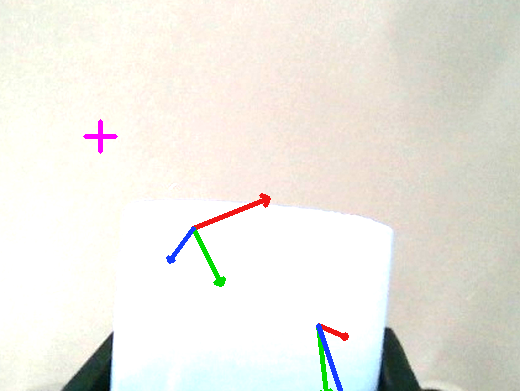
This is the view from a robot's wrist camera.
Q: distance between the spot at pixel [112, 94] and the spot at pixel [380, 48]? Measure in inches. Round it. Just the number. 11
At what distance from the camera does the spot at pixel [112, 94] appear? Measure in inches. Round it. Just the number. 18
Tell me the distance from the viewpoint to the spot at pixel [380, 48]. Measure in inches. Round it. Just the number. 19
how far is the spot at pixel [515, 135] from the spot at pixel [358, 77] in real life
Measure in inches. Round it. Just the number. 7
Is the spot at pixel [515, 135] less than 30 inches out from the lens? yes
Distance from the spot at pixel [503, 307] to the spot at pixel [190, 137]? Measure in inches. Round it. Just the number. 16
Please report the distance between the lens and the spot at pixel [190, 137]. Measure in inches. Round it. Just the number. 19
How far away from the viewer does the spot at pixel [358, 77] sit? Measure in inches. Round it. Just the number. 19
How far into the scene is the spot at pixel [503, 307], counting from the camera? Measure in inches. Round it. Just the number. 21
